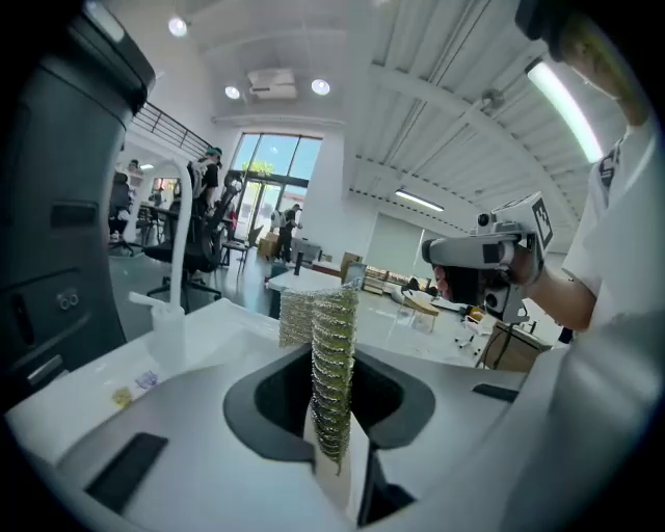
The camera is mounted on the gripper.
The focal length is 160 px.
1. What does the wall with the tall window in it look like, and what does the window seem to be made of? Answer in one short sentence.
The wall is plain white, and the window seems to be made of glass panes in a dark frame.
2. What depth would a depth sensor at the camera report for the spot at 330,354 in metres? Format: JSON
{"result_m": 0.07}
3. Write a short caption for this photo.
Fisheye view from a gripper, with people in the background
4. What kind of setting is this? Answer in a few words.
A bright, high-ceilinged indoor workspace
